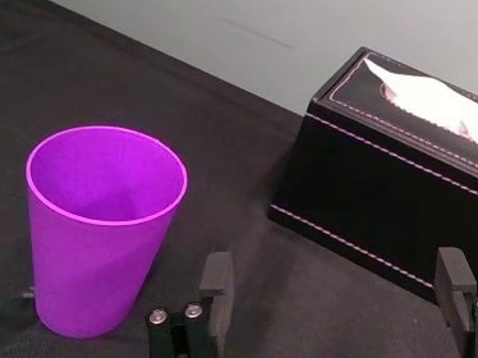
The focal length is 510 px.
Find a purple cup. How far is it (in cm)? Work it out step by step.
Location: (106, 186)
Endpoints: (106, 127), (106, 331)
Apparent size = 331 - 127 = 204 px
True size ~ 9.4 cm
Depth = focal length * true size / apparent size = 510 * 9.4 / 204 = 23.5 cm
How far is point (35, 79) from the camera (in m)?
0.39
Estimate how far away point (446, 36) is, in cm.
65.4
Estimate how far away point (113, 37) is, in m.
0.49
